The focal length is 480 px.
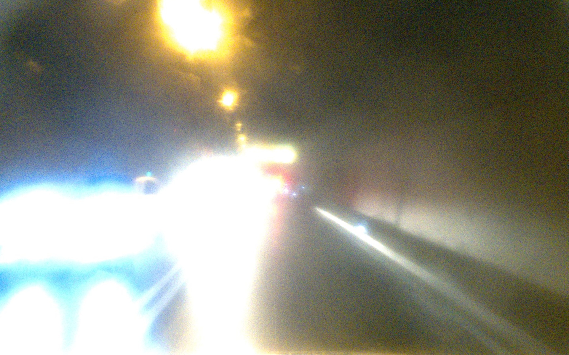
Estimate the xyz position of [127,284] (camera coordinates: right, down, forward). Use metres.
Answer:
(-3.21, 2.09, 9.50)

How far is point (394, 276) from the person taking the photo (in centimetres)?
778

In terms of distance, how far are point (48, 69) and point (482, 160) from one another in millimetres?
11533

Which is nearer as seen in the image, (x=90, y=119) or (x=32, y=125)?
(x=32, y=125)

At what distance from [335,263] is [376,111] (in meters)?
8.77

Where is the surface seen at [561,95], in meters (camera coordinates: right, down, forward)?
(3.57, -0.99, 6.26)

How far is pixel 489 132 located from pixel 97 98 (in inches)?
548

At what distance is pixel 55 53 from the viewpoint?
13193 mm

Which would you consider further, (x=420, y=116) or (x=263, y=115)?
(x=263, y=115)

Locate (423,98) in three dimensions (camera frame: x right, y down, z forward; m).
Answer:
(3.26, -1.78, 11.61)

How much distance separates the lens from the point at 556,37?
6.28 metres

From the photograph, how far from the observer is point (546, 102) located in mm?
6518

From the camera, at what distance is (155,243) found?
9745 millimetres

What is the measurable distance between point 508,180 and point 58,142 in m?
13.1

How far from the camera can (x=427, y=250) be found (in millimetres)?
10202

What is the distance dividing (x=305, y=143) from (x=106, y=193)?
67814 millimetres

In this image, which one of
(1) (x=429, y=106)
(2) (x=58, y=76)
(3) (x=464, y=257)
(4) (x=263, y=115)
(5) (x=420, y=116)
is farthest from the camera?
(4) (x=263, y=115)

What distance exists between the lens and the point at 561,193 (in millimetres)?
6235

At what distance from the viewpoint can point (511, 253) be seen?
7267mm

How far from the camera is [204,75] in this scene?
1703 centimetres

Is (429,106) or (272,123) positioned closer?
(429,106)

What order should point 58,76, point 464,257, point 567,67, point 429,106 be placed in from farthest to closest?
point 58,76
point 429,106
point 464,257
point 567,67

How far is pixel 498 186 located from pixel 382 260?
2.40 meters
